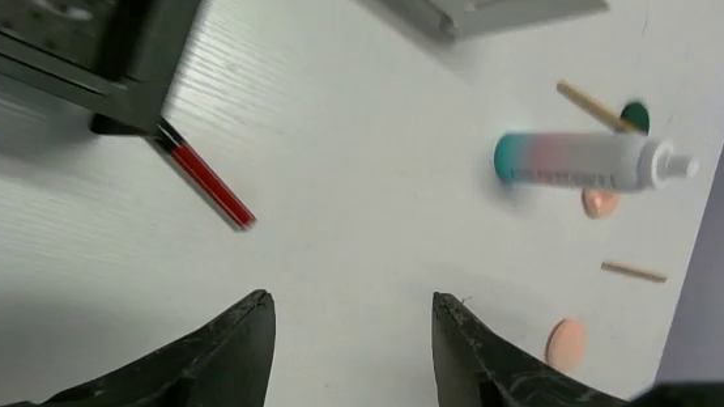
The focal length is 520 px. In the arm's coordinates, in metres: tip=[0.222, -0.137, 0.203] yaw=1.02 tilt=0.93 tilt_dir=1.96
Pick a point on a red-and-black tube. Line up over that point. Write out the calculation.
Red-and-black tube: at (204, 178)
Spot straight below the gripper: (159, 226)
Gap right in the picture: about 0.024 m
Gap up in the picture: about 0.028 m
Picture right, in the arm's axes = (cos(yaw), sin(yaw)) = (cos(1.02), sin(1.02)) = (0.523, 0.852)
Picture up, in the arm's axes = (-sin(yaw), cos(yaw)) = (-0.852, 0.523)
Move = gap right * picture right + gap up * picture up = 0.024 * (0.523, 0.852) + 0.028 * (-0.852, 0.523) = (-0.011, 0.035) m
Target = tip + move = (0.222, -0.137) + (-0.011, 0.035) = (0.211, -0.102) m
Length of the move = sqrt((-0.011)^2 + 0.035^2) = 0.037 m
Lined up already (within 0.02 m)? 0.037 >= 0.02, so no
